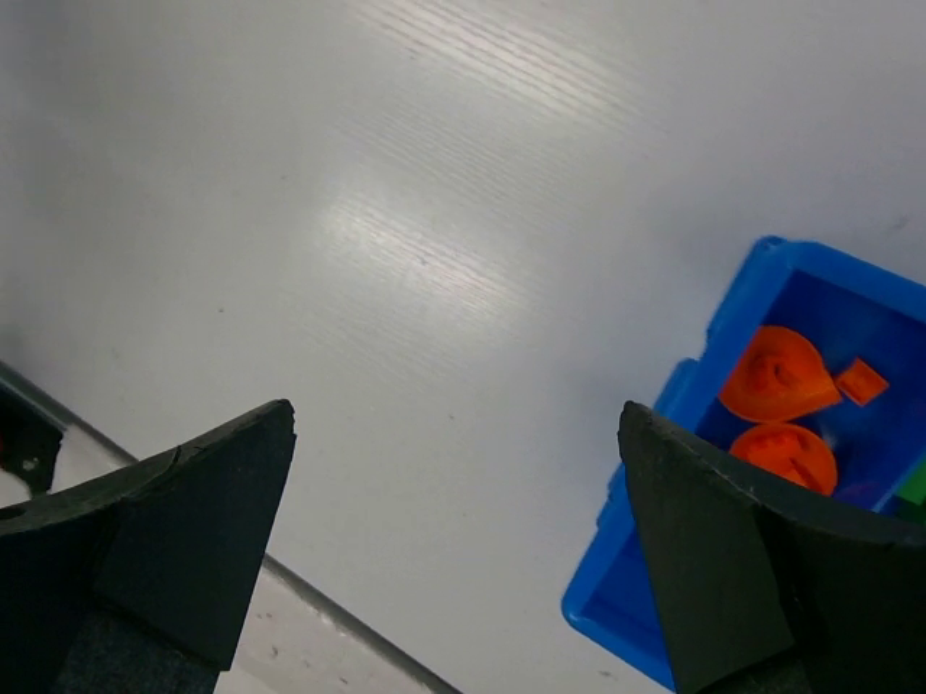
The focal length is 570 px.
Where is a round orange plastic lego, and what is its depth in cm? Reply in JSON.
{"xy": [789, 451], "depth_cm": 27.0}
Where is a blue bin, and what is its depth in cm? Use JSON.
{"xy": [847, 304], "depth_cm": 26.1}
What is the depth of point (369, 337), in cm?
36.3
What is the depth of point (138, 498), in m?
0.084
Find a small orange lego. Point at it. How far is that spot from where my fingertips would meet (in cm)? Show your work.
Where the fingertips would meet: at (454, 414), depth ≈ 14.9 cm
Small orange lego: at (860, 382), depth ≈ 26.1 cm
Ahead = object depth - fingertip depth = 26.1 - 14.9 = 11.2 cm
Right of the fingertips ≈ 18.5 cm
Down from the fingertips ≈ -0.1 cm
Straight-line distance = sqrt(ahead^2 + right^2 + down^2) = sqrt(11.2^2 + 18.5^2 + (-0.1)^2) = 21.6 cm
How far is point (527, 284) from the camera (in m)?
0.318
